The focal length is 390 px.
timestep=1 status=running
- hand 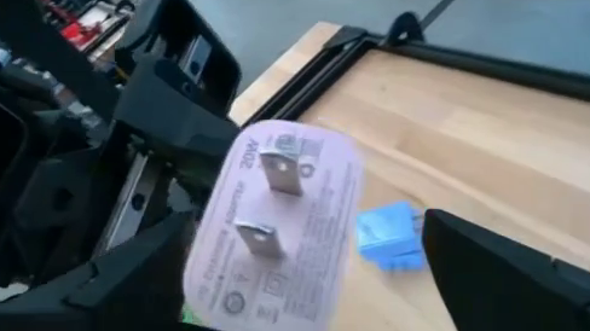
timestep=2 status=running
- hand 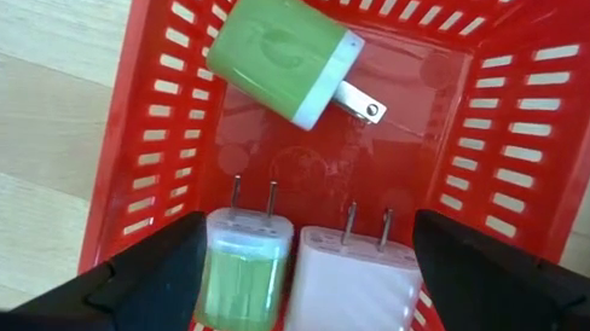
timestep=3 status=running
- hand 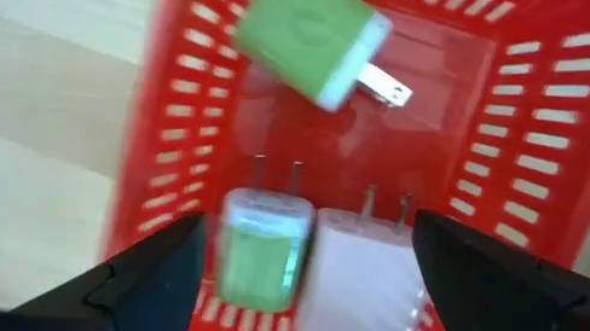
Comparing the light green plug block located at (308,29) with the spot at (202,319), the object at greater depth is the spot at (202,319).
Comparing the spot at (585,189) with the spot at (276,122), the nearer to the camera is the spot at (585,189).
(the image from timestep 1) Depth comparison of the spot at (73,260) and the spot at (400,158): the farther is the spot at (400,158).
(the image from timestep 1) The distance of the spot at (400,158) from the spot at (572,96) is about 0.19 metres.
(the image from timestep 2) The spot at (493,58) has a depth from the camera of 0.13 metres.
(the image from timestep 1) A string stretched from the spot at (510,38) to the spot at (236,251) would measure 1.99 metres.
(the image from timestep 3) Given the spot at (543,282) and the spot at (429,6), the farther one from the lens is the spot at (429,6).
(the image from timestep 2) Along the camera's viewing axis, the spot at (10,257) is 0.16 metres out.
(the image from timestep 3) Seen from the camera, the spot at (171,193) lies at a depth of 0.12 metres.
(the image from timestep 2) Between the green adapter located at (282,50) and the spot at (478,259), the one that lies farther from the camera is the green adapter located at (282,50).
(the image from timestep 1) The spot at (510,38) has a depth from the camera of 1.74 metres.
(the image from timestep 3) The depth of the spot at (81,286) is 0.06 metres.
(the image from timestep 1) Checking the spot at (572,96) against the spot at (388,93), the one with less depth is the spot at (572,96).
